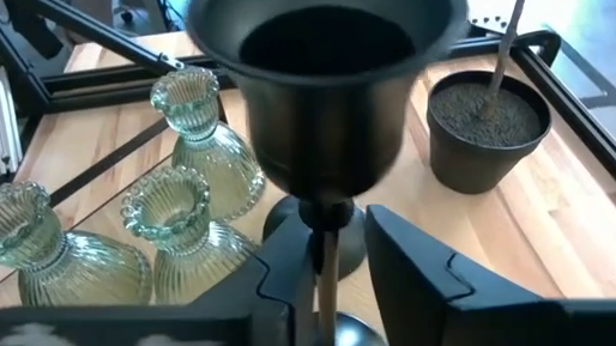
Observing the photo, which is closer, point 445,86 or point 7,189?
point 7,189

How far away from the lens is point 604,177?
1.479ft

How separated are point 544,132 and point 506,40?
9.8 cm

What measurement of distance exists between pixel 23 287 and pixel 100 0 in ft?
6.317

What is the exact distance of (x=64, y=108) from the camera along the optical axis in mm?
580

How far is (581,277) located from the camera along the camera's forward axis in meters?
0.379

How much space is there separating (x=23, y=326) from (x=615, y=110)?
2194 millimetres

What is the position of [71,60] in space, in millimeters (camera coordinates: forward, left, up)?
(666, 406, 193)

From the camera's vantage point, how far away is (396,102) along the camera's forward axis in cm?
6.8

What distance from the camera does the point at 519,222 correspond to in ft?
1.382

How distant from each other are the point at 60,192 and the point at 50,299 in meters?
0.328

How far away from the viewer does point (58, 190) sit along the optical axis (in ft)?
1.589

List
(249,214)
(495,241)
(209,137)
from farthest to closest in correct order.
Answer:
(495,241) > (249,214) > (209,137)

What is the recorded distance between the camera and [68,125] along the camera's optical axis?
1.848 ft

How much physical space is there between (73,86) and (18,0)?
0.546 feet

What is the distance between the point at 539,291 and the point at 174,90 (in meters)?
0.369

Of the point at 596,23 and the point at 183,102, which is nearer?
the point at 183,102

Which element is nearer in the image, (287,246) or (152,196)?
(287,246)

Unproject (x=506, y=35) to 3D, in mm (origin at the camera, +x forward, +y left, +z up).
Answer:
(342, -177, 123)

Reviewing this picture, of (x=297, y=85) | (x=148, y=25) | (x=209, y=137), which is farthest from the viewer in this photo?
(x=148, y=25)

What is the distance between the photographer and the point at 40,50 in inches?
72.21

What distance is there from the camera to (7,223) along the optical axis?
172 mm

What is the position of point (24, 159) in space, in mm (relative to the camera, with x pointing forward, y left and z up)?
(524, 379, 18)
